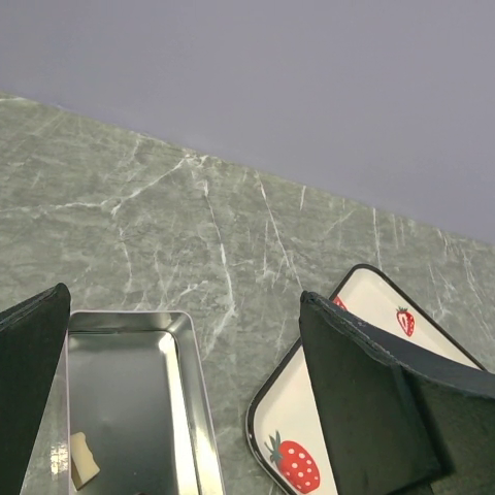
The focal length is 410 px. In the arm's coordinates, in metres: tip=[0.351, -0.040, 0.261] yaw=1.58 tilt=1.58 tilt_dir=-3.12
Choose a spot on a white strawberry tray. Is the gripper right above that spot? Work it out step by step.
White strawberry tray: at (284, 425)
Spot straight below the gripper: (77, 444)
Offset right in the image ≈ 0.200 m
Offset up in the image ≈ 0.045 m
Image right, in the arm's axes = (cos(yaw), sin(yaw)) = (cos(1.58), sin(1.58)) = (-0.009, 1.000)
Image up, in the arm's axes = (-sin(yaw), cos(yaw)) = (-1.000, -0.009)
Move = offset right × image right + offset up × image up = 0.200 × (-0.009, 1.000) + 0.045 × (-1.000, -0.009) = (-0.047, 0.200) m
New position = tip + move = (0.351, -0.040) + (-0.047, 0.200) = (0.304, 0.160) m
Distance to move = √((-0.047)² + 0.200²) = 0.205 m
Lined up (within 0.02 m)? 0.205 ≥ 0.02, so no
